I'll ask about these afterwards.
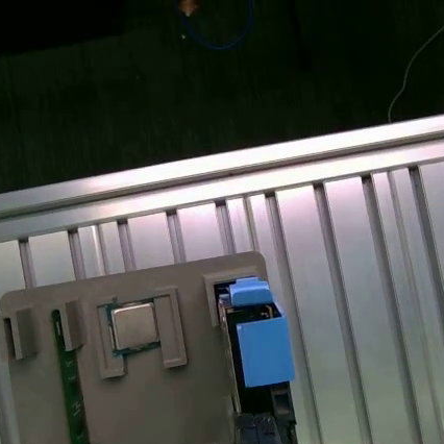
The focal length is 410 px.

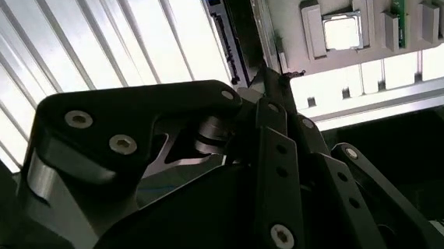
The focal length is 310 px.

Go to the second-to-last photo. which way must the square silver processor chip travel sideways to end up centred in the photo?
right
